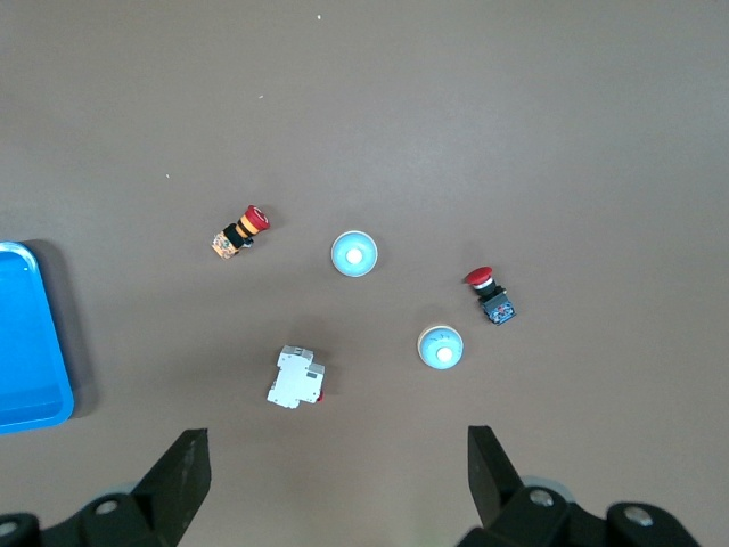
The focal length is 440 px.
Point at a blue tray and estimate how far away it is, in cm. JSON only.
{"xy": [37, 398], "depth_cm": 64.1}
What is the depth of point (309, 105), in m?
0.590
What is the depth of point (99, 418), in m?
0.649
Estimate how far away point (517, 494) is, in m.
0.110
